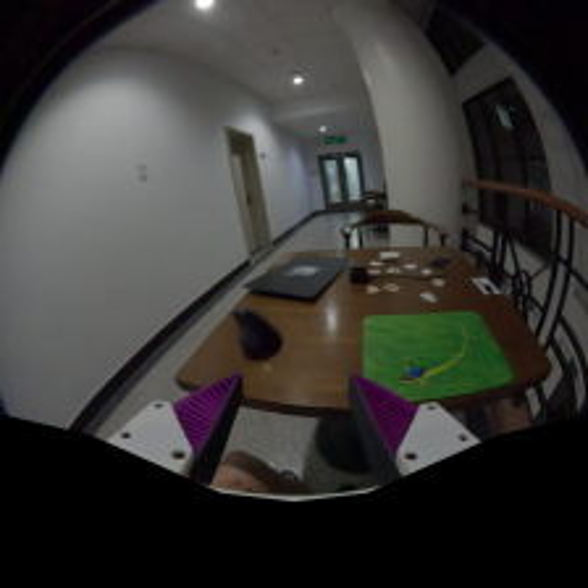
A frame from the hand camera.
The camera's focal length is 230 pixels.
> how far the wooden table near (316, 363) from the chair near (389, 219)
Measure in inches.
50.9
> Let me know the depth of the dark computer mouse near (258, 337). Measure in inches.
14.9
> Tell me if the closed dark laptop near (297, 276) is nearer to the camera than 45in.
Yes
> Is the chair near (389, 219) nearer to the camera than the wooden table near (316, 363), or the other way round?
wooden table
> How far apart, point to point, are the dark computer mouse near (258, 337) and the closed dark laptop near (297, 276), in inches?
12.1
